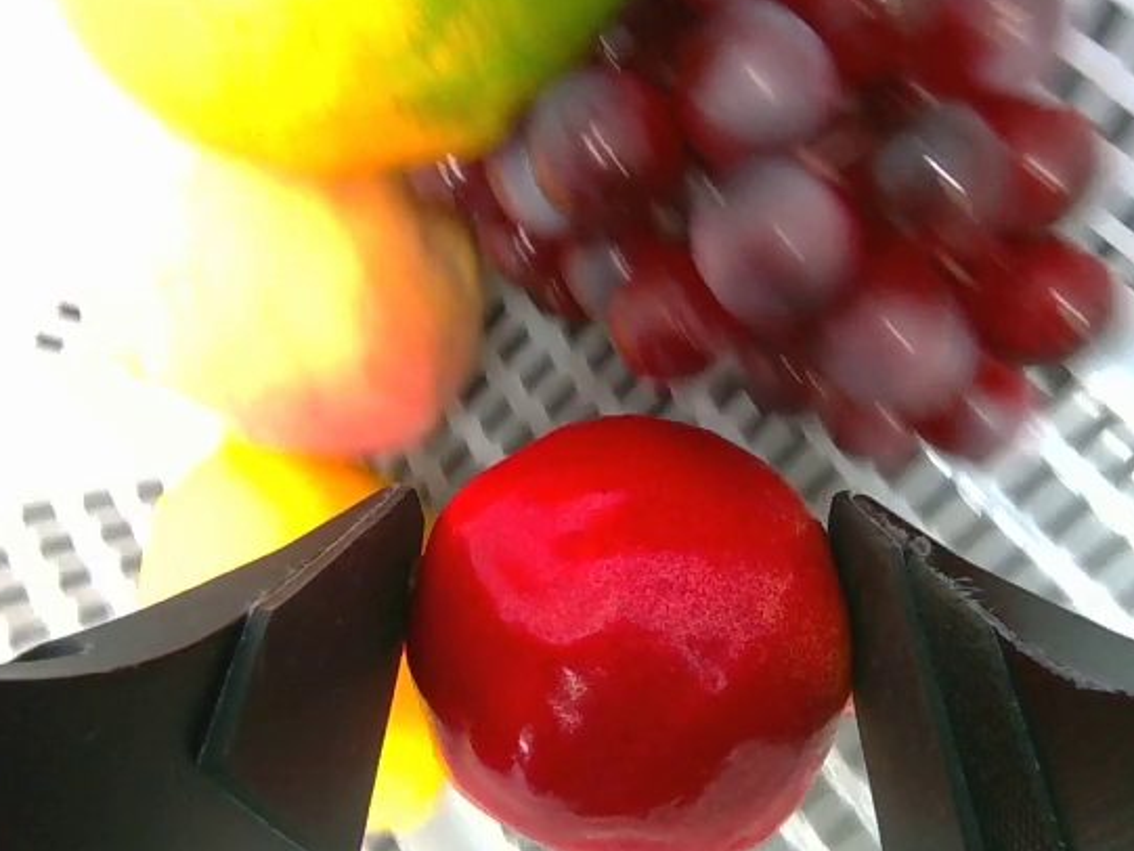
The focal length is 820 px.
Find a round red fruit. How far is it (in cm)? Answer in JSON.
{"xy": [629, 640], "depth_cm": 9.9}
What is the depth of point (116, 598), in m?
0.190
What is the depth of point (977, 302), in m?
0.120
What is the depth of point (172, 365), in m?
0.145
